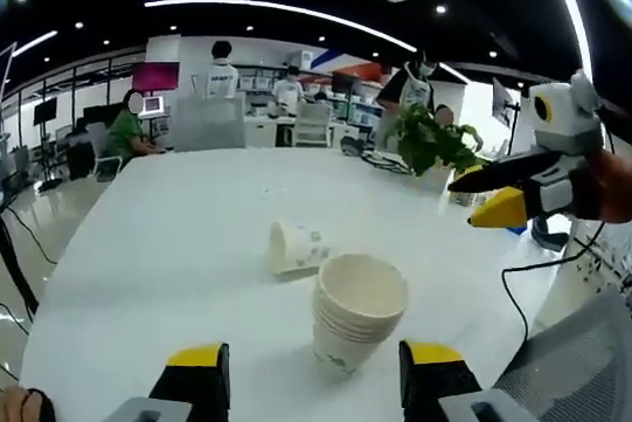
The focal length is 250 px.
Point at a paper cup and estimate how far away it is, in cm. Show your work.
Location: (297, 247)
Edge pixels: (300, 227), (300, 269)
Size in the image = 269 - 227 = 42 px
Real size ≈ 5.7 cm
Depth = focal length * real size / size in the image = 250 * 5.7 / 42 = 33.9 cm
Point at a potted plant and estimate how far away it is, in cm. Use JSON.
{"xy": [431, 149], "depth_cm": 74.0}
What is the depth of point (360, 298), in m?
0.208
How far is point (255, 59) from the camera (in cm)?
407.4
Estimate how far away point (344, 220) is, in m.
0.533
